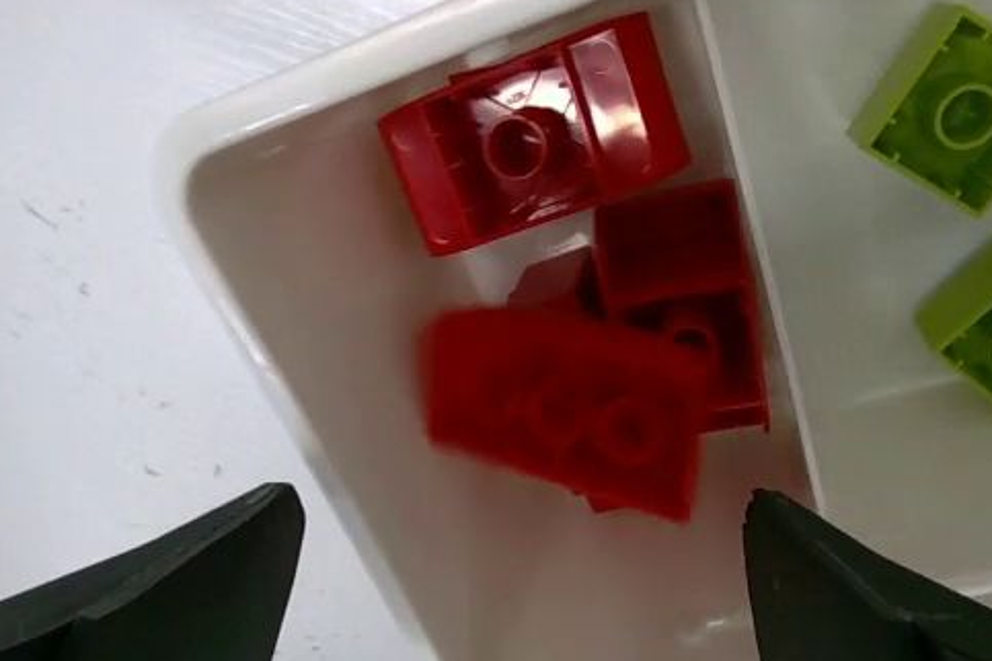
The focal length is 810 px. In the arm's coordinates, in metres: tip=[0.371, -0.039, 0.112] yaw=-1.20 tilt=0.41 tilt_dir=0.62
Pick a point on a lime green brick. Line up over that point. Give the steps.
Lime green brick: at (968, 99)
Where the gripper would land: (532, 419)
Offset right in the image ≈ 0.090 m
Offset up in the image ≈ 0.065 m
Image right, in the arm's axes = (cos(yaw), sin(yaw)) = (cos(-1.20), sin(-1.20)) = (0.362, -0.932)
Image up, in the arm's axes = (-sin(yaw), cos(yaw)) = (0.932, 0.362)
Move = offset right × image right + offset up × image up = 0.090 × (0.362, -0.932) + 0.065 × (0.932, 0.362) = (0.093, -0.060) m
Target = tip + move = (0.371, -0.039) + (0.093, -0.060) = (0.464, -0.099) m
Length of the move = √(0.093² + (-0.060)²) = 0.111 m
Lined up already (within 0.02 m)? 0.111 ≥ 0.02, so no
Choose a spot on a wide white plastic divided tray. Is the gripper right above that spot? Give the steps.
Wide white plastic divided tray: at (545, 602)
Where the gripper would land: (532, 419)
Offset right in the image ≈ 0.003 m
Offset up in the image ≈ -0.052 m
Image right, in the arm's axes = (cos(yaw), sin(yaw)) = (cos(-1.20), sin(-1.20)) = (0.362, -0.932)
Image up, in the arm's axes = (-sin(yaw), cos(yaw)) = (0.932, 0.362)
Move = offset right × image right + offset up × image up = 0.003 × (0.362, -0.932) + (-0.052) × (0.932, 0.362) = (-0.047, -0.022) m
Target = tip + move = (0.371, -0.039) + (-0.047, -0.022) = (0.324, -0.061) m
Length of the move = √((-0.047)² + (-0.022)²) = 0.052 m
Lined up (within 0.02 m)? 0.052 ≥ 0.02, so no
